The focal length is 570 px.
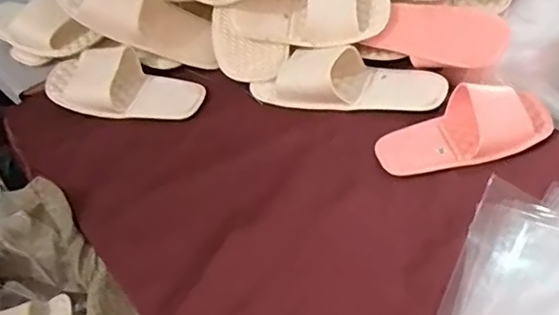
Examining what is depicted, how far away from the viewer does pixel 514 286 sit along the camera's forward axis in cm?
56.4

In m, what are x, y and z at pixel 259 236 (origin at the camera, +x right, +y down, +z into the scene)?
(-0.022, 0.094, 0.667)

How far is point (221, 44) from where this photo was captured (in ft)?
2.948

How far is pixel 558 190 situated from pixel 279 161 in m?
0.350

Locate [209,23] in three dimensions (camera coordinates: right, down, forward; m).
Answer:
(-0.108, -0.213, 0.956)

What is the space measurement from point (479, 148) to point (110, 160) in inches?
18.95

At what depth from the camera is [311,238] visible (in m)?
0.659

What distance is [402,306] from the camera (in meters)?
0.570

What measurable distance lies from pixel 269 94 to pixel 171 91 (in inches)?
5.75

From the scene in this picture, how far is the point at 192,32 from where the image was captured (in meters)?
0.939

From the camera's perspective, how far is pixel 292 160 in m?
0.764

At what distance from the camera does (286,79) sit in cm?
84.5

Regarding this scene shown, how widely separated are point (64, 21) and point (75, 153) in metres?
0.267

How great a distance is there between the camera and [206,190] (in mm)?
726

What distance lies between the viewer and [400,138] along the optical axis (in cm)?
75.3

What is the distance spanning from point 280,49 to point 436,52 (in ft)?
0.762

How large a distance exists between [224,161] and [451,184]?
0.973 ft

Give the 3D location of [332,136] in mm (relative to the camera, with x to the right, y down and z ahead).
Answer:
(76, -27, 785)
